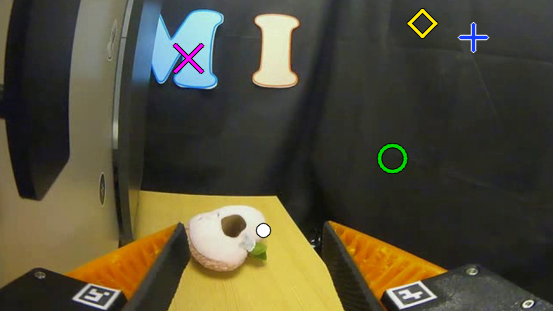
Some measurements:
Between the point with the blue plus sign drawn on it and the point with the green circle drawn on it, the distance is 48.2 centimeters.
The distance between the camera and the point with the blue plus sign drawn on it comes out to 57.1 centimeters.
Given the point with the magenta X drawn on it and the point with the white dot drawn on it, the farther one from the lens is the point with the magenta X drawn on it.
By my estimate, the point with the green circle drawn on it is 80.9 centimeters from the camera.
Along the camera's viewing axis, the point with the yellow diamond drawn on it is 69.3 centimeters out.
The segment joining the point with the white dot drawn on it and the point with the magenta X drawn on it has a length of 59.9 centimeters.
